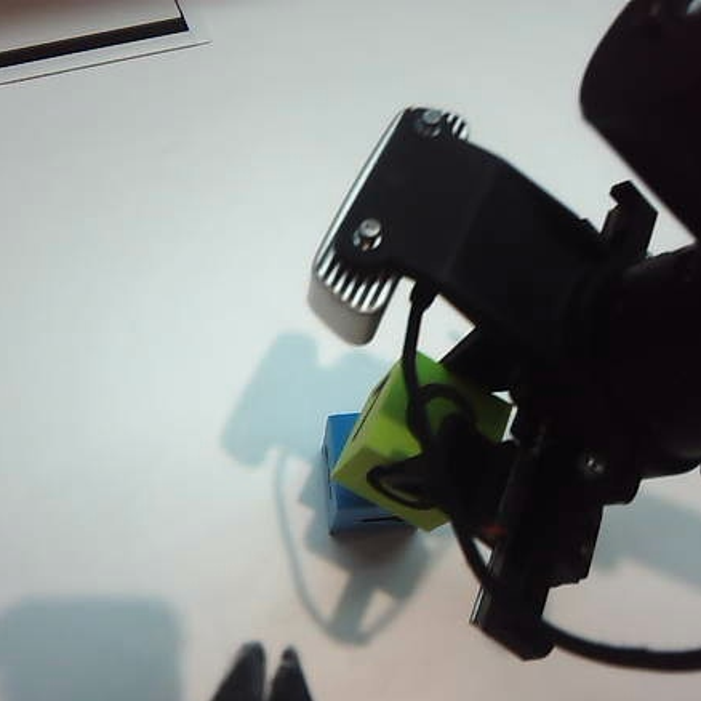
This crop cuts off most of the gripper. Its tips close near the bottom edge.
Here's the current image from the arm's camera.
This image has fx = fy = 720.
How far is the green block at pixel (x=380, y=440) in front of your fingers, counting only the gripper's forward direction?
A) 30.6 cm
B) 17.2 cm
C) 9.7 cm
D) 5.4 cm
B
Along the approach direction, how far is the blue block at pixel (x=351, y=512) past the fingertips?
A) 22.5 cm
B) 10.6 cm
A
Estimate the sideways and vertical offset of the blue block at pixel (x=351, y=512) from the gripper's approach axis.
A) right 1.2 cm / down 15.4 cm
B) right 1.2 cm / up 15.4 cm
A
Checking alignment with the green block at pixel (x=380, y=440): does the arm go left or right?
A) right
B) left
A
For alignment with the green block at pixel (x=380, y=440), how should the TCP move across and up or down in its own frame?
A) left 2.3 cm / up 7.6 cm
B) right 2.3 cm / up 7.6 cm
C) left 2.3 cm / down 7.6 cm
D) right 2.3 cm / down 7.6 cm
D
